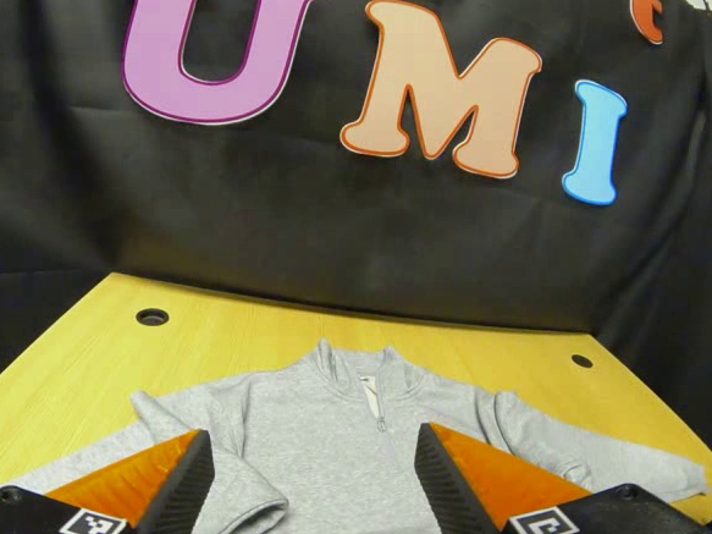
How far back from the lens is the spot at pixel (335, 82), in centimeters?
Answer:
56
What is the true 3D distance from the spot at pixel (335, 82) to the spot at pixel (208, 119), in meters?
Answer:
0.22
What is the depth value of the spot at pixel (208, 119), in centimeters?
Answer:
56
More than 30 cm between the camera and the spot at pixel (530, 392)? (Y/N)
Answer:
Y
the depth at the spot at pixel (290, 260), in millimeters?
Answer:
700
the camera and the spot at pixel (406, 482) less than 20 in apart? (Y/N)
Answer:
Y
